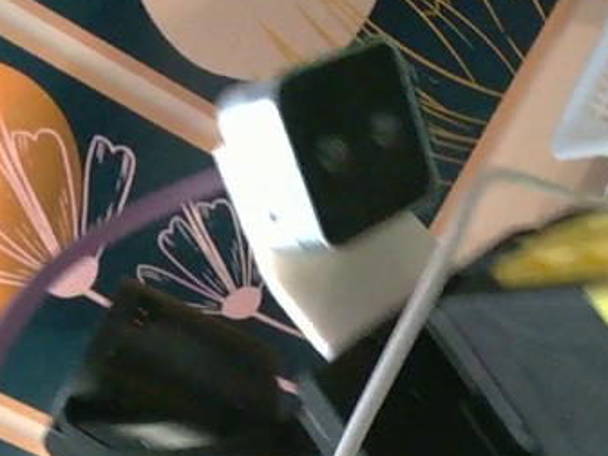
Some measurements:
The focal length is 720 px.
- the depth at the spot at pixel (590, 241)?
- Roughly 5.7 in.
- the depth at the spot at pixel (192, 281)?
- Roughly 28.0 in.
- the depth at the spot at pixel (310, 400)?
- Roughly 6.0 in.
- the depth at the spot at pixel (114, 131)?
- Roughly 27.3 in.
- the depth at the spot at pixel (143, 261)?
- Roughly 27.7 in.
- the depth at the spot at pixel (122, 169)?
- Roughly 27.4 in.
